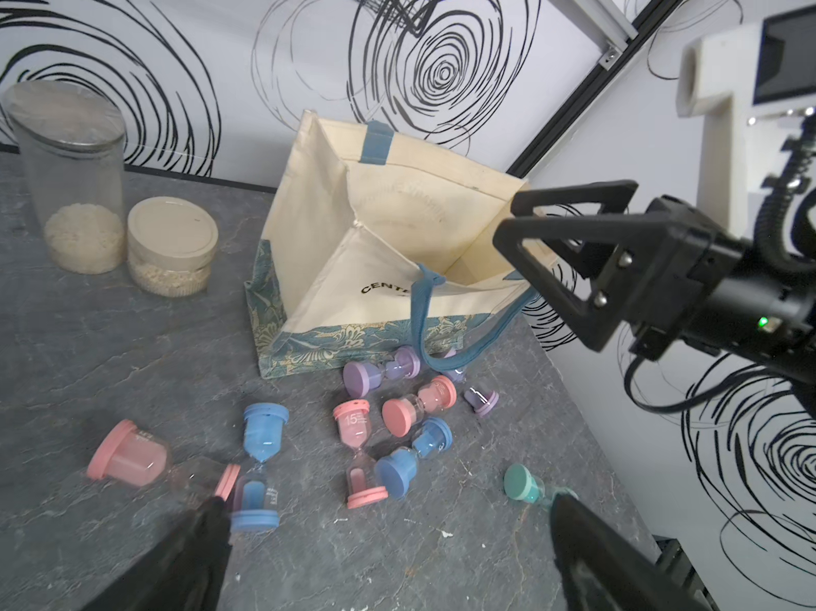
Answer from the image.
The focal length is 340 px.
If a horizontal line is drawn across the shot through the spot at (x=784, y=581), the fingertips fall above it.
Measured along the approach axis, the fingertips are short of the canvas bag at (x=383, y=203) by 377 mm.
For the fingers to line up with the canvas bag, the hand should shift 6 mm to the left.
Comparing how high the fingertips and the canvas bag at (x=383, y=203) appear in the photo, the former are lower.
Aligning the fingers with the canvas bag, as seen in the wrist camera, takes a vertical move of 5 mm up.
